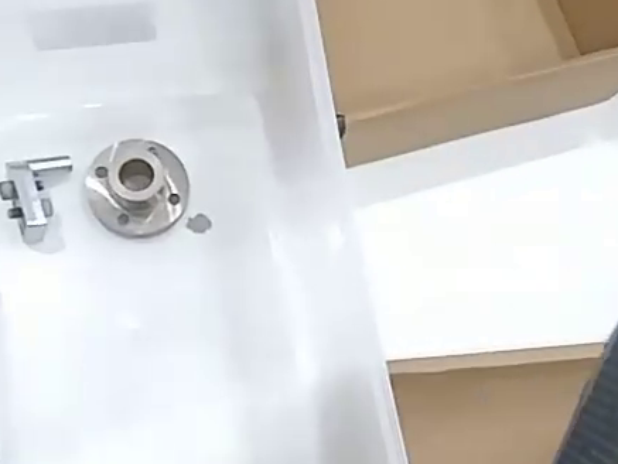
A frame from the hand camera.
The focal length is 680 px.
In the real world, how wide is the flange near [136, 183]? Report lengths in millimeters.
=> Around 55 millimeters across.
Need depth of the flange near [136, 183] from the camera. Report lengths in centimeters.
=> That's 38.1 centimeters.
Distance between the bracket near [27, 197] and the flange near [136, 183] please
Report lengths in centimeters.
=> That's roughly 5.8 centimeters.
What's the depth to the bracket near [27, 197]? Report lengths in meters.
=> The depth is 0.360 meters.
